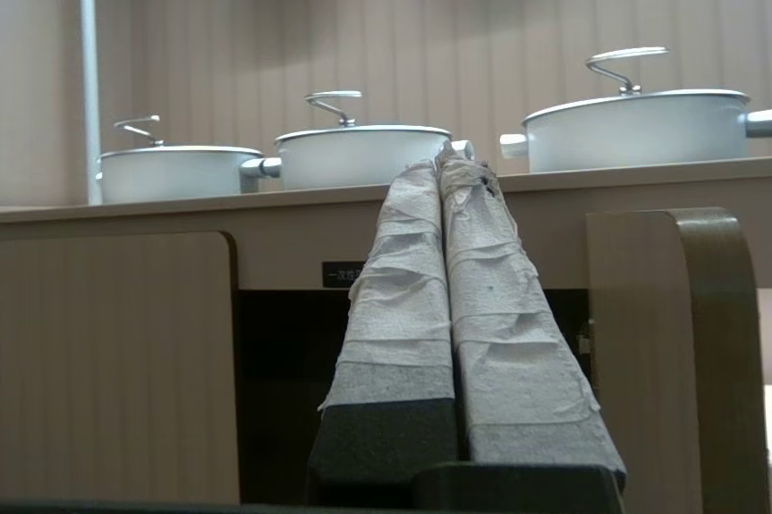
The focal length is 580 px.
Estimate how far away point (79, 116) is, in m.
1.482
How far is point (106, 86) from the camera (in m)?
1.531
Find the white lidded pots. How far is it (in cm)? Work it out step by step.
Position in the image: (361, 154)
Endpoints: (276, 143), (448, 132)
Size in the image = √((448 − 276)² + (143 − 132)²) = 172 px
Real size ≈ 30.2 cm
Depth = focal length × real size ÷ size in the image = 580 × 30.2 ÷ 172 = 101.8 cm
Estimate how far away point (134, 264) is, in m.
0.732
